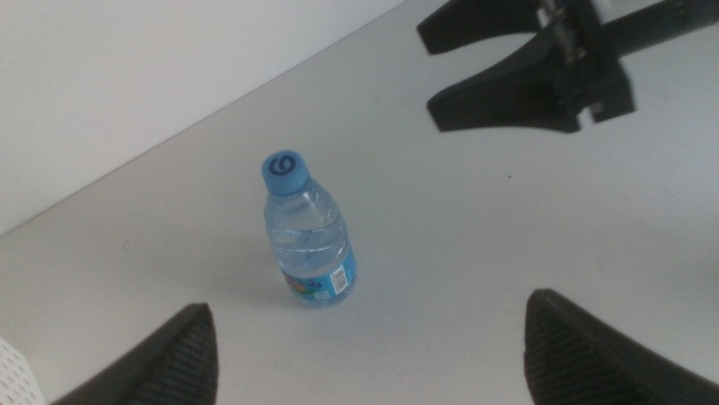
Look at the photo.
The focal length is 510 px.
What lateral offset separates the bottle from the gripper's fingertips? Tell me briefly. Roughly 43 millimetres to the left for the bottle.
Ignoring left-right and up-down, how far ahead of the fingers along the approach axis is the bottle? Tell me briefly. 243 millimetres more.
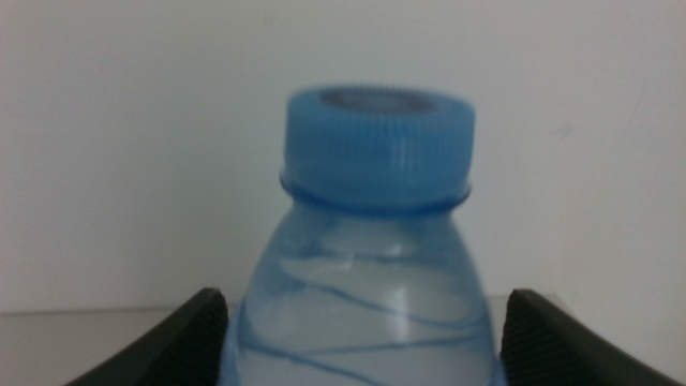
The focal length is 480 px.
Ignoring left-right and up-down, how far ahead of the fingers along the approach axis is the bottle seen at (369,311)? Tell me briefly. 133 millimetres more.
